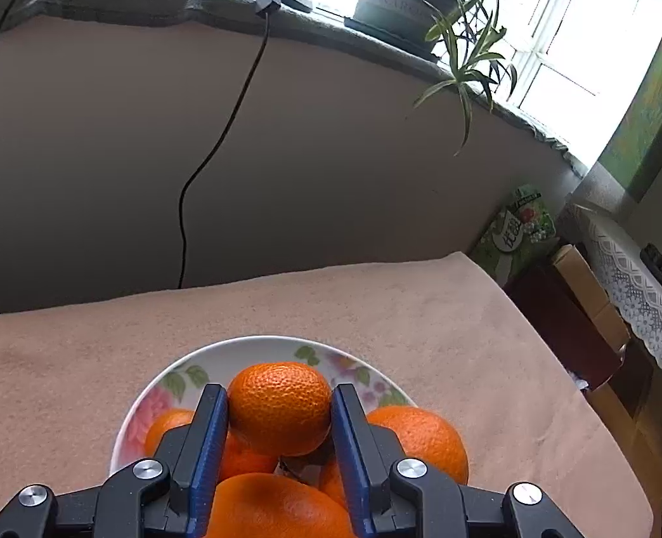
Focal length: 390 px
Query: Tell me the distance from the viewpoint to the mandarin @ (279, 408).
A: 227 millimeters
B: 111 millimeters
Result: B
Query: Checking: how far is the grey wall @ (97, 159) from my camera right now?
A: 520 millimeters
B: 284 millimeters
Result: B
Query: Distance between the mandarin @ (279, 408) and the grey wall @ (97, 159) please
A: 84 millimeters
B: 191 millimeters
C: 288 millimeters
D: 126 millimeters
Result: C
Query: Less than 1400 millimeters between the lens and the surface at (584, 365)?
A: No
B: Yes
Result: B
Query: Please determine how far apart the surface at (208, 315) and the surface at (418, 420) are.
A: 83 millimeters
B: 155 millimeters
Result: B
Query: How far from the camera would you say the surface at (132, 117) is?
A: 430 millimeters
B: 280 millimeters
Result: B
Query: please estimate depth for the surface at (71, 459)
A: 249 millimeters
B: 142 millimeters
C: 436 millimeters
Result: B
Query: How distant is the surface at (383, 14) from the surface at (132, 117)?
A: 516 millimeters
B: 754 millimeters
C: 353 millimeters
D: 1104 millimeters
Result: C
